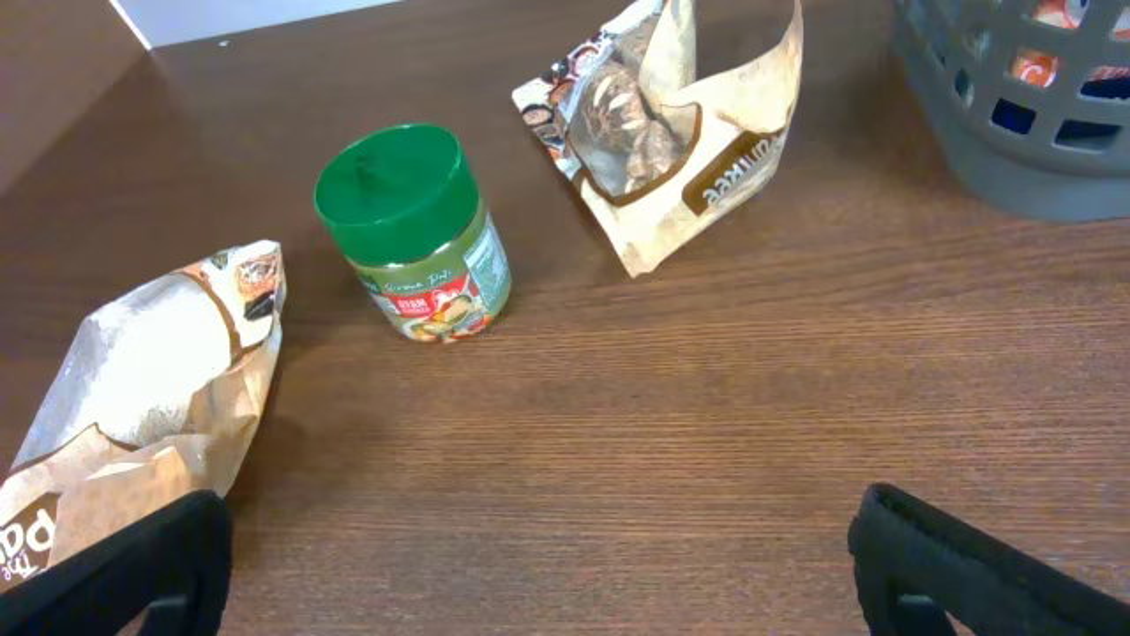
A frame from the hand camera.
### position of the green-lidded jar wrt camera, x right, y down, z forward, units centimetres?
(-6.7, -4.7, 22.8)

